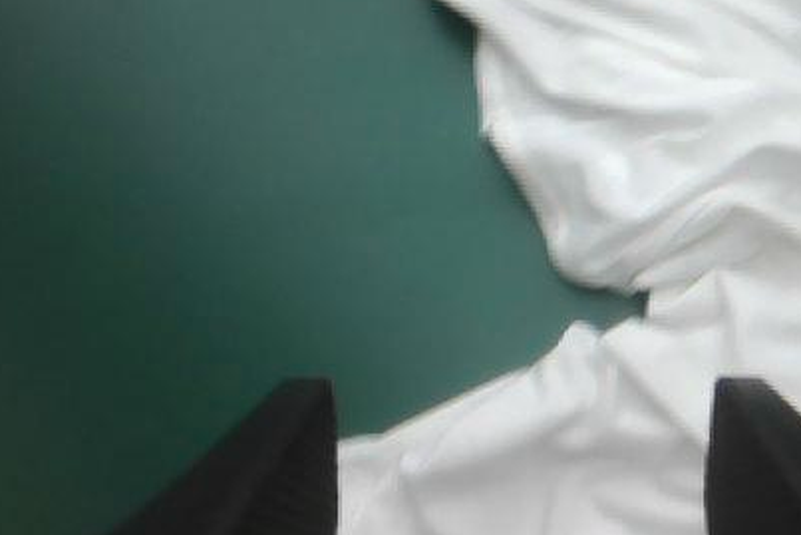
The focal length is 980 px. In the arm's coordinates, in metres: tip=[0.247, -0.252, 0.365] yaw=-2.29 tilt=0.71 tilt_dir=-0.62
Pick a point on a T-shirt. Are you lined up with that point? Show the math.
T-shirt: at (766, 217)
Going straight down, the gripper lands at: (596, 509)
Gap right in the image ~ 0.077 m
Gap up in the image ~ 0.113 m
Image right, in the arm's axes = (cos(yaw), sin(yaw)) = (cos(-2.29), sin(-2.29)) = (-0.659, -0.752)
Image up, in the arm's axes = (-sin(yaw), cos(yaw)) = (0.752, -0.659)
Move = gap right * image right + gap up * image up = 0.077 * (-0.659, -0.752) + 0.113 * (0.752, -0.659) = (0.034, -0.132) m
New position = tip + move = (0.247, -0.252) + (0.034, -0.132) = (0.281, -0.384) m
Distance to move = sqrt(0.034**2 + (-0.132)**2) = 0.136 m
Lined up (within 0.02 m)? 0.136 >= 0.02, so no
